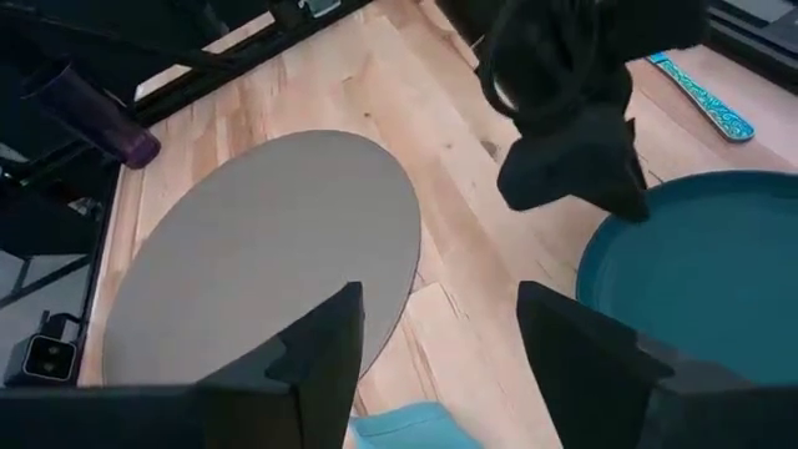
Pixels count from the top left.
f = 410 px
> What is the separation between the fingertips and the blue knife? [cm]
around 35.3 centimeters
